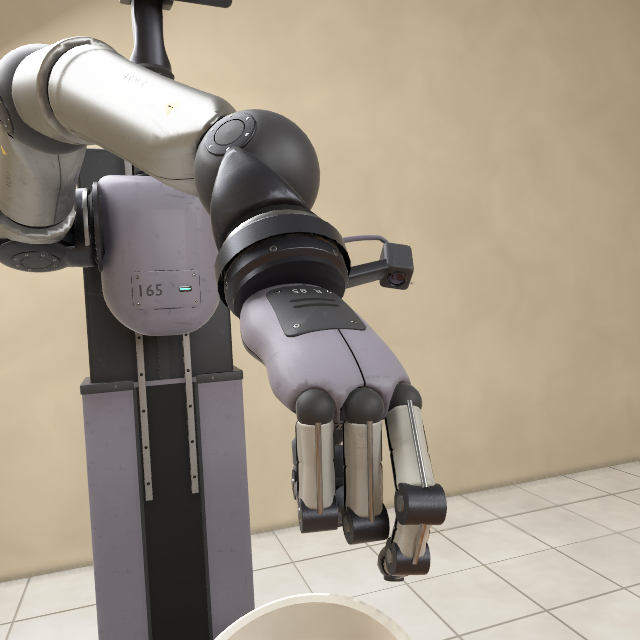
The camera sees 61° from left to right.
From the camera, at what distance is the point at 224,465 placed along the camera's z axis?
936mm

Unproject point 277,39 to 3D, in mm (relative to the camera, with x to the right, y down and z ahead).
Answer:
(-173, -1145, 2219)

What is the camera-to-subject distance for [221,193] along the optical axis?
26.1 centimetres

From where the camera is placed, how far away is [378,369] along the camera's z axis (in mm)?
199

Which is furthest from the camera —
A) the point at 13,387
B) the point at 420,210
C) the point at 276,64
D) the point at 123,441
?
the point at 420,210

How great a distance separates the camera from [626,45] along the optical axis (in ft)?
9.266

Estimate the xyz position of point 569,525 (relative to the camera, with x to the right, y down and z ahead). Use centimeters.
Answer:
(99.1, 81.6, 215.9)

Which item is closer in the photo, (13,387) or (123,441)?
(123,441)

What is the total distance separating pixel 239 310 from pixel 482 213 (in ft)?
8.157

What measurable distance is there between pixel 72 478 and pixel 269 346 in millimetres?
2075

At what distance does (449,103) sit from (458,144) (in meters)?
0.188

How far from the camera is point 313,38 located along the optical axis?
2.269 meters

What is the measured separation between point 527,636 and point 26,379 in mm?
1801

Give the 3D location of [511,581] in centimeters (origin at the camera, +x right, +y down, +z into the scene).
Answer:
(62.2, 84.9, 176.6)

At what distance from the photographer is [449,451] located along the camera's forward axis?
2.523 m

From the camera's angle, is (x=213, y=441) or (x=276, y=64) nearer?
(x=213, y=441)

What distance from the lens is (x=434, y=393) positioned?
8.173 ft

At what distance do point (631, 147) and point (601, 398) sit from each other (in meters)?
1.322

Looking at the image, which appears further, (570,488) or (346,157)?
(570,488)

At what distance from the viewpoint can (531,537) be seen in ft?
6.796

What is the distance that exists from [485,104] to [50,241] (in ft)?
7.781

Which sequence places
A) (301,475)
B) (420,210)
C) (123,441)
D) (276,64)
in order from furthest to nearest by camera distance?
(420,210)
(276,64)
(123,441)
(301,475)

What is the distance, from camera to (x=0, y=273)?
1.911 meters
